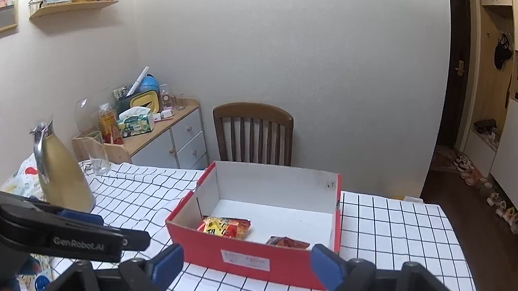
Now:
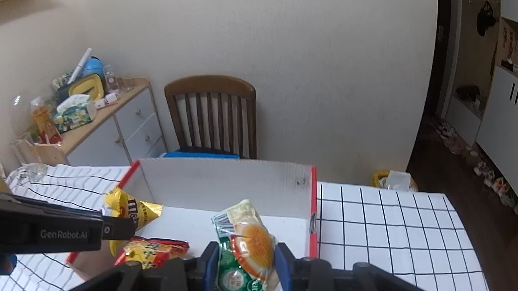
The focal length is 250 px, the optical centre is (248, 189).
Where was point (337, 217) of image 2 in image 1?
[354, 214]
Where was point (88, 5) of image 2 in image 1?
[146, 27]
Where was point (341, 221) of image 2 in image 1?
[357, 217]
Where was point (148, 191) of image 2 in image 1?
[216, 187]
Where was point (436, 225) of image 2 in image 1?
[429, 226]
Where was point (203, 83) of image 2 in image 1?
[248, 109]
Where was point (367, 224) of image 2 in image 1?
[375, 221]
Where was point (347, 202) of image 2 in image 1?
[362, 206]
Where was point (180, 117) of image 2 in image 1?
[224, 137]
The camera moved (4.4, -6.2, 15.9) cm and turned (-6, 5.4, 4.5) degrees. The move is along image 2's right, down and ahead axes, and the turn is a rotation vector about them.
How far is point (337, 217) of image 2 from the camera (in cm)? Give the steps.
Match in image 1: (354, 214)
Lens distortion: too large to triangulate
Depth by eye ≈ 39.1 cm
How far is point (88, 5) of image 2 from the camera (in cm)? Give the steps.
Match in image 1: (146, 27)
Lens distortion: too large to triangulate
Depth by eye ≈ 75.7 cm
